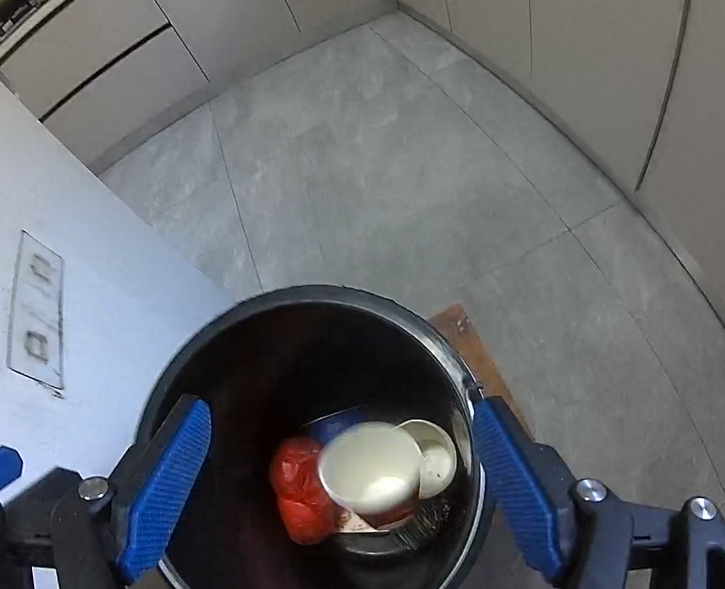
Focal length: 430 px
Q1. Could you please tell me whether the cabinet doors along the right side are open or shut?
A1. They are shut.

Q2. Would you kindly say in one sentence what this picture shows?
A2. A gripper with blue pads is held over a round black bin containing pale cup-like containers and a crumpled red item, in a room with a grey tiled floor.

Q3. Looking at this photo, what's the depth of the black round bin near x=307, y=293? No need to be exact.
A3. 28 cm.

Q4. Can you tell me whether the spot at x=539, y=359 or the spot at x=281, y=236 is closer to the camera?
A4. The spot at x=539, y=359.

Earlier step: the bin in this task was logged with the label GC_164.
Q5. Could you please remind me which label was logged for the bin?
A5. GC_164

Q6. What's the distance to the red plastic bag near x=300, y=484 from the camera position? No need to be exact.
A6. 38 cm.

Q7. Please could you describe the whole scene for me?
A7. The view looks down into a round black bin with a few discarded-looking items at the bottom, with a blue-padded gripper finger on either side. Around it is a grey tiled floor bordered by light-coloured cabinets. A pale panel with a small rectangular fitting is on the left.

